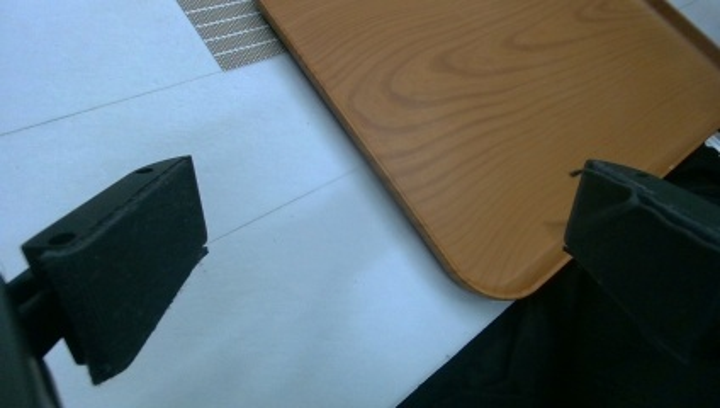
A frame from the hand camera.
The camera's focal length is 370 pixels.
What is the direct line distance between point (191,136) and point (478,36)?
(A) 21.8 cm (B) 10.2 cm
(A) 21.8 cm

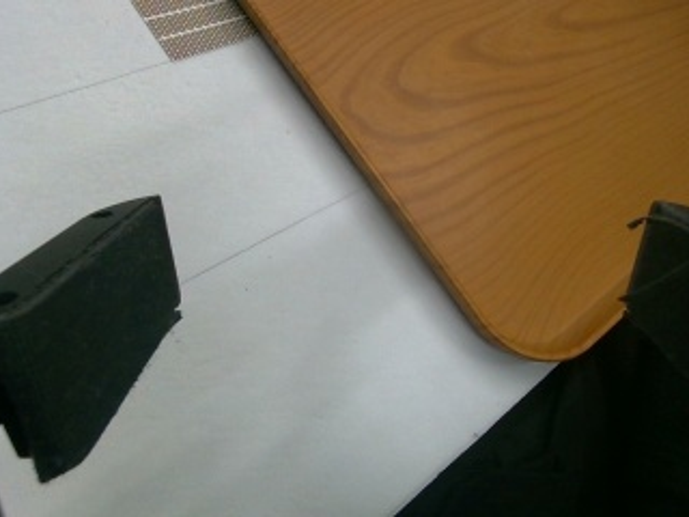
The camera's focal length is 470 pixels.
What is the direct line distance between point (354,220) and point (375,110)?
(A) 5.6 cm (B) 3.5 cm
(A) 5.6 cm

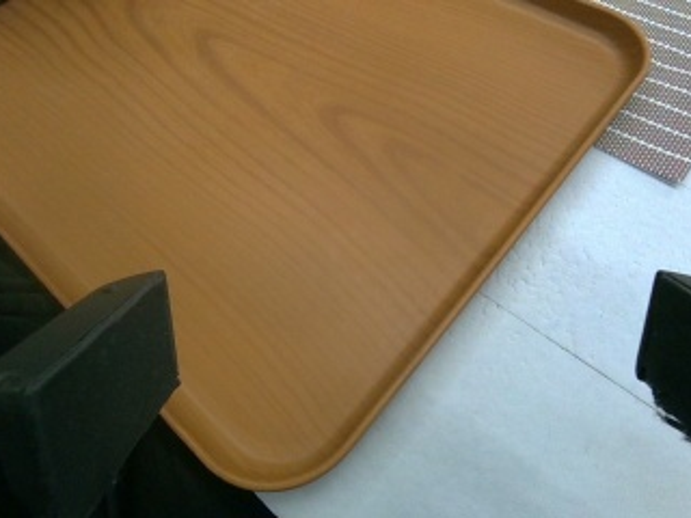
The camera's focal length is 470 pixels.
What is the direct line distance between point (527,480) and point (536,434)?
1.5 cm

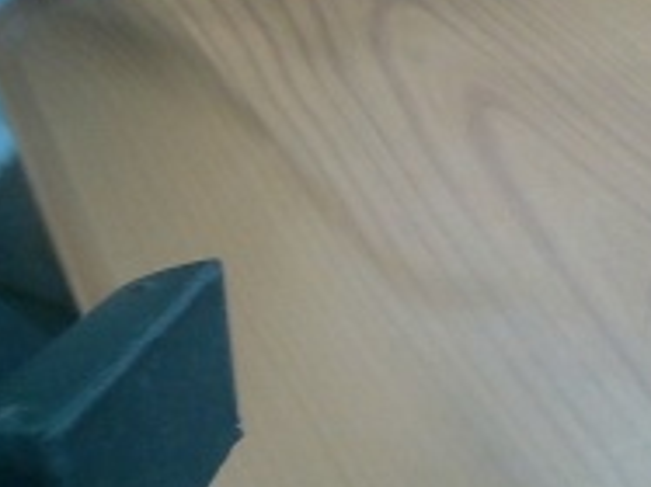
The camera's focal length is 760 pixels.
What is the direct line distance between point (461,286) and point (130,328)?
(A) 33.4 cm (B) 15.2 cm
(B) 15.2 cm

